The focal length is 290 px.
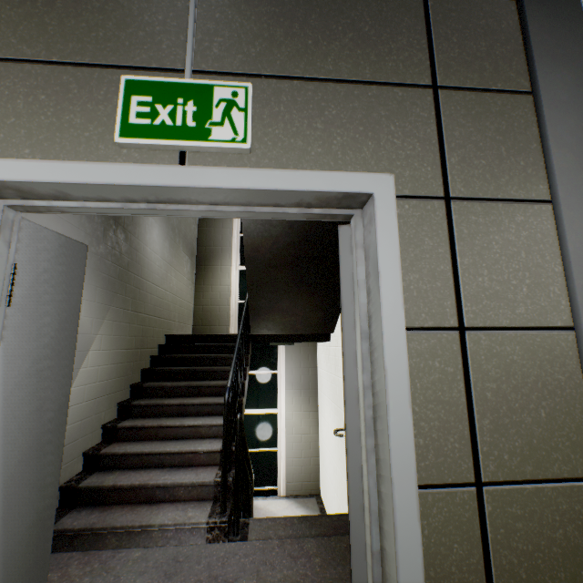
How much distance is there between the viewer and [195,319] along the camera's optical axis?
703 cm

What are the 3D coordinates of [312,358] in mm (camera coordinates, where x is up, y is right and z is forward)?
(-1626, 520, 7078)

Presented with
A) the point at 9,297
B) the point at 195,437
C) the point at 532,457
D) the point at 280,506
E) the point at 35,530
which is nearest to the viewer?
the point at 532,457

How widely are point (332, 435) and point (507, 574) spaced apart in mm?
4843

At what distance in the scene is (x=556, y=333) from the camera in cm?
106

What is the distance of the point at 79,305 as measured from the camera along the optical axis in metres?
1.48

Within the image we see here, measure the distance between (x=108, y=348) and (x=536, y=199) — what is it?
3888 millimetres

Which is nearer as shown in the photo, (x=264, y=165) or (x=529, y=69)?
(x=264, y=165)

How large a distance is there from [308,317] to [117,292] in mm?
2790

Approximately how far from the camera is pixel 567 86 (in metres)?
1.23

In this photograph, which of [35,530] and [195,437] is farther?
[195,437]

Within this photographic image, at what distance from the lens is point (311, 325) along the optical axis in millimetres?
5094

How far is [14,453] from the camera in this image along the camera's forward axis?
115cm

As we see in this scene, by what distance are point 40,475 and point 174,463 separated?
1940mm

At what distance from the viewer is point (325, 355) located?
605 cm

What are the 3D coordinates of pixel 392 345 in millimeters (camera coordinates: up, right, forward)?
(-178, 331, 958)

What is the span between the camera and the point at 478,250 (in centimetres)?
109

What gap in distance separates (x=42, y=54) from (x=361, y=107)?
4.04 ft

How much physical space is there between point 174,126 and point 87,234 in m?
2.48

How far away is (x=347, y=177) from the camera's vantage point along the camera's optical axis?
106 cm

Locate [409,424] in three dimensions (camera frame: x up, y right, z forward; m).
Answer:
(-0.42, 0.37, 0.92)

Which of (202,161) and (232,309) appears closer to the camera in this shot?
(202,161)

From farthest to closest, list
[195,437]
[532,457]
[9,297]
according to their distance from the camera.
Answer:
[195,437]
[9,297]
[532,457]
